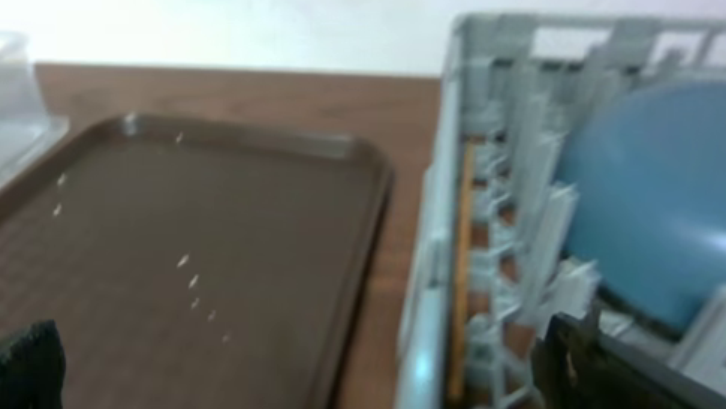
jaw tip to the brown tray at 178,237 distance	276 mm.
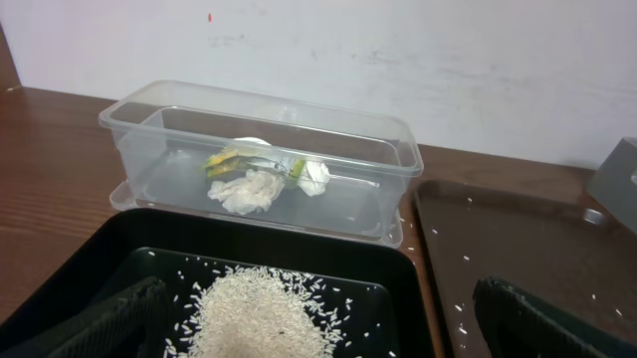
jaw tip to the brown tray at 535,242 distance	417 mm.
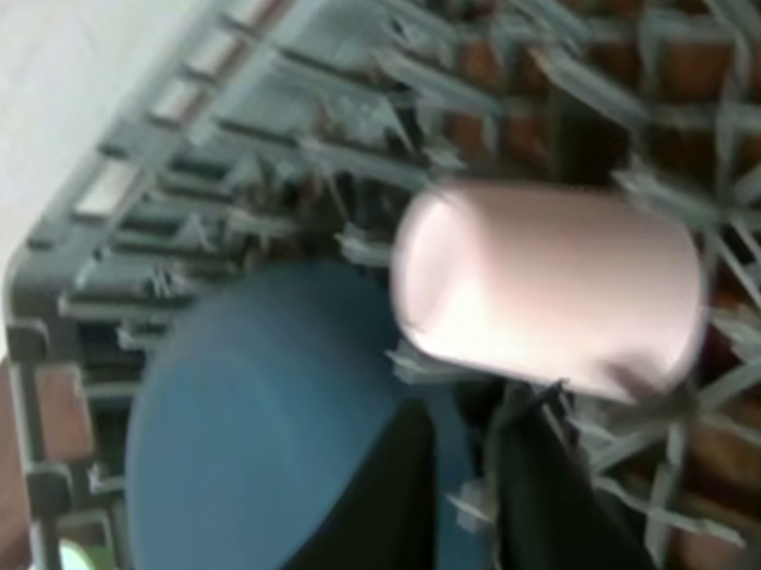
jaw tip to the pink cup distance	113 mm.
